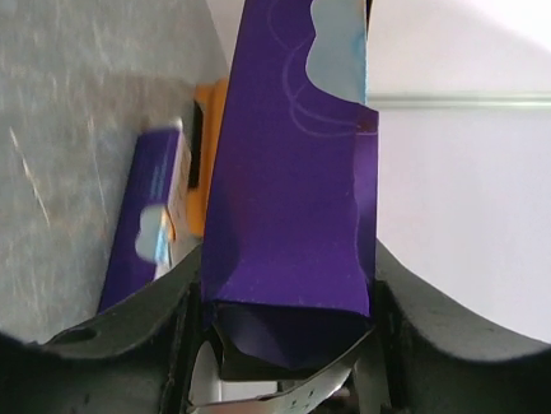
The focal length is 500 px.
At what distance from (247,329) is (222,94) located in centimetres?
60.2

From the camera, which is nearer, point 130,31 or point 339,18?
point 339,18

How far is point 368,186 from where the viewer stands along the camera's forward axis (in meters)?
0.112

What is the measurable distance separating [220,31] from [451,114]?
548mm

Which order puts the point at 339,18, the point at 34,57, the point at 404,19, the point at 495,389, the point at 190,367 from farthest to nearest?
the point at 404,19
the point at 34,57
the point at 339,18
the point at 190,367
the point at 495,389

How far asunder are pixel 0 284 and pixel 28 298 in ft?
0.094

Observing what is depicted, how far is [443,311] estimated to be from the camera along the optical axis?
0.084 meters

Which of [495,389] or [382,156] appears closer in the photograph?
[495,389]

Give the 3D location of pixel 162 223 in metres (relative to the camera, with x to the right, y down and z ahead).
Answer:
(-0.093, 0.013, 0.419)

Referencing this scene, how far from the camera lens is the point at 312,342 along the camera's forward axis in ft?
0.352

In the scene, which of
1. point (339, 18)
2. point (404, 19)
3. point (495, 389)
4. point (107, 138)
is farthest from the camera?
point (404, 19)

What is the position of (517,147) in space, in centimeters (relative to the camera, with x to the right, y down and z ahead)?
(53.1, -13.1, 106.6)

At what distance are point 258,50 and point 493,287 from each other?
1.005m

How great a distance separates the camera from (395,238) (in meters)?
1.029

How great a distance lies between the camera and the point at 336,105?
12.0cm

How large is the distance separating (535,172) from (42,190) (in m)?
1.030

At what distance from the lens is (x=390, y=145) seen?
3.511ft

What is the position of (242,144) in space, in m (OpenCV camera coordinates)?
(-0.008, -0.015, 0.116)

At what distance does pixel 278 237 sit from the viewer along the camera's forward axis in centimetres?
10.6

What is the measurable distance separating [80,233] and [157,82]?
221 millimetres

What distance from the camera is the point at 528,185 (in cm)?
104.7

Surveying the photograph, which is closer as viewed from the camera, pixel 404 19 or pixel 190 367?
pixel 190 367

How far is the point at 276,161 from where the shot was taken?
4.48 inches
